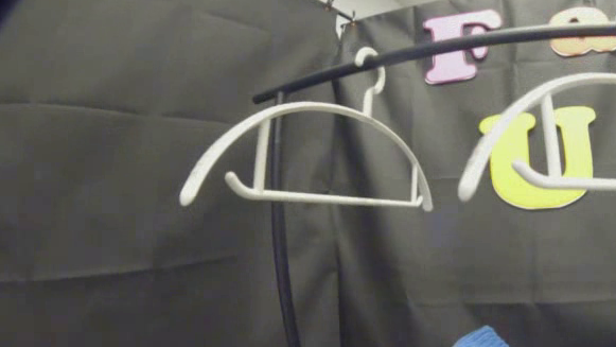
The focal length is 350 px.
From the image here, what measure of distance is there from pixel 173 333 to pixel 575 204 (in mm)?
1020

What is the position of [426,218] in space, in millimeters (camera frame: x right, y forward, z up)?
(306, 833, -131)

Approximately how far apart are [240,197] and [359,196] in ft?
1.15

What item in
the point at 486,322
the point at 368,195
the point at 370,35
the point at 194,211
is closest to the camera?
the point at 486,322

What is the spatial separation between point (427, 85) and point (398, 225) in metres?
0.50

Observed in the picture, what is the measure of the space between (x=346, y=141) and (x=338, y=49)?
485 millimetres

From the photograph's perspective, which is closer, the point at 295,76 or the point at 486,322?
the point at 486,322

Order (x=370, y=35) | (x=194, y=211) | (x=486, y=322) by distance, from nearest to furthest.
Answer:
(x=486, y=322), (x=194, y=211), (x=370, y=35)

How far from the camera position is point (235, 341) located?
771 mm

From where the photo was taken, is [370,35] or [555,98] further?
[370,35]

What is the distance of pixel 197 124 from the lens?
2.831ft

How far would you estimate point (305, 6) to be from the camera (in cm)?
123.4

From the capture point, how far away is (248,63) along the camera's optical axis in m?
1.01

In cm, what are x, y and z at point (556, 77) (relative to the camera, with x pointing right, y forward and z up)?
(65.9, 73.5, 33.9)

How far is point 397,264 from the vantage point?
0.84 meters

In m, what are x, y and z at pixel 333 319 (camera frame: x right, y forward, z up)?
(0.047, 0.903, -0.474)

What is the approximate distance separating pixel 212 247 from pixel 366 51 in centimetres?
65.7

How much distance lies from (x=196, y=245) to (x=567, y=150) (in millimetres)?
970

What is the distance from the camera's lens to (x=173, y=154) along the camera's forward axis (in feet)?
2.64

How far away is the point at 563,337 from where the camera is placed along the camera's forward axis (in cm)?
49.4

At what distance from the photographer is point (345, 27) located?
4.316 ft

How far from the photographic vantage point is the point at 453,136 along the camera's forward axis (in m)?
0.88
